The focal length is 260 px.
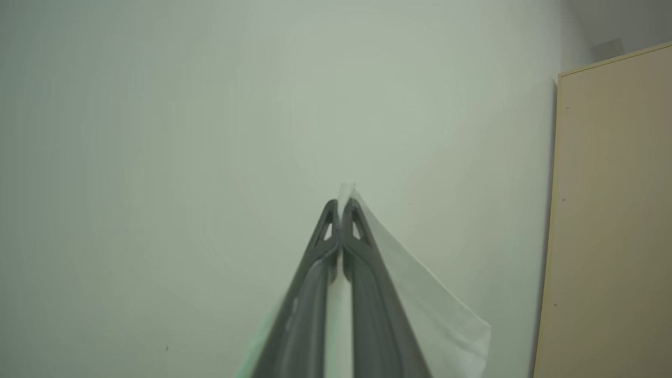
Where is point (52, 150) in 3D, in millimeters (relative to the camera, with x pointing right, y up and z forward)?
(-413, 73, 351)

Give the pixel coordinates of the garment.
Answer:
[420,299]

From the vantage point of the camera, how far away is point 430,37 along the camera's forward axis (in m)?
0.70

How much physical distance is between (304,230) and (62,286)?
0.39 meters

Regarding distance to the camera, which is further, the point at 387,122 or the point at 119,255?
the point at 387,122

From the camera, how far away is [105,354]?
37.9 centimetres

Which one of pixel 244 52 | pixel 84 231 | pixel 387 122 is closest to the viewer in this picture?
pixel 84 231

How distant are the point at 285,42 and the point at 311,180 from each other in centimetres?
28.9

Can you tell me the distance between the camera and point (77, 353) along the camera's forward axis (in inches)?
14.17

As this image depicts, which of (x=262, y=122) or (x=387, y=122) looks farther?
(x=387, y=122)

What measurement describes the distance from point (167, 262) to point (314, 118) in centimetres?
38.8

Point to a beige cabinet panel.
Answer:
(614, 210)

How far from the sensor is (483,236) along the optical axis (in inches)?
30.96

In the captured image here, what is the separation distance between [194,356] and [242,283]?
0.15 metres

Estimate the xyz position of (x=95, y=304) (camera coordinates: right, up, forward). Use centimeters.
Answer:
(-37.1, -16.1, 37.7)

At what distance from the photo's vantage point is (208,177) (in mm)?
454

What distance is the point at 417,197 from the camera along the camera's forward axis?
2.255ft

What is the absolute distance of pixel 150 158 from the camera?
0.41 meters

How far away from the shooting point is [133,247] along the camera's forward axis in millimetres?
402
